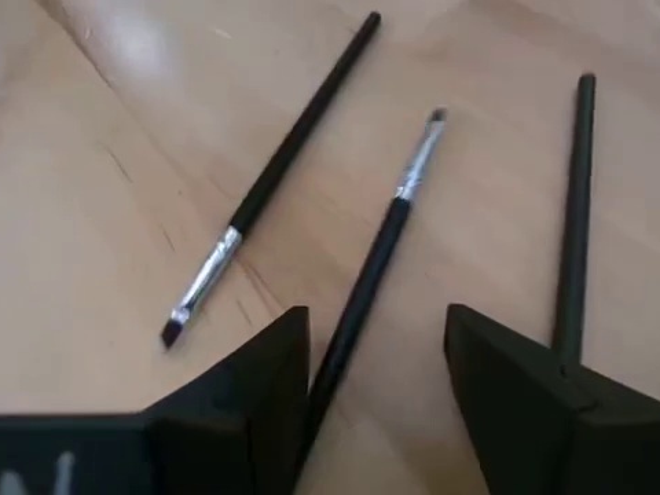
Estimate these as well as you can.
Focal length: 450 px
Operator: Need the farther of the point at (208,270) and the point at (552,468) from the camera.
Robot: The point at (208,270).
Operator: Could you estimate how far the point at (47,249) is from the camera? Give it in centimeters. Round it.
Robot: Approximately 13 cm.
Operator: How far off is the point at (106,228) from whoever took this picture? Give it in centimeters. Round it.
Robot: Approximately 13 cm.
Operator: The point at (605,55) from the point at (47,249), distance? Give it in centimeters. Round it.
Robot: Approximately 17 cm.
